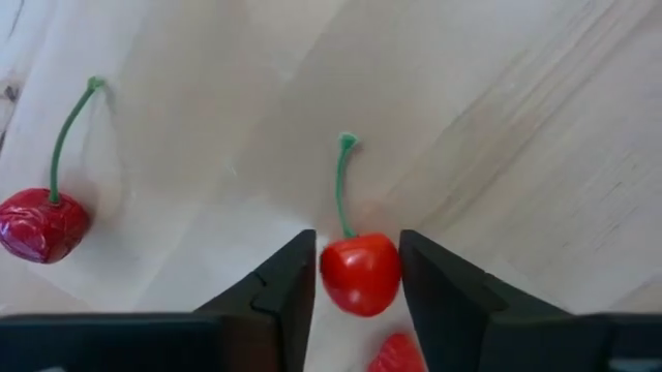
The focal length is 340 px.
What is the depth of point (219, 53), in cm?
9.6
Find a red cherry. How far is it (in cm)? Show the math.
Pixel: (44, 226)
Opposite edges: (44, 189), (44, 262)
Size in pixels = 262 − 189 = 73 px
True size ≈ 2.4 cm
Depth = focal length × true size / size in pixels = 340 × 2.4 / 73 = 11.2 cm
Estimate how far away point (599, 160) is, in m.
0.098
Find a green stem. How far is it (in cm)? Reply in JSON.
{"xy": [95, 82], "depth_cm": 10.1}
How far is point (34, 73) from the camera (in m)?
0.102
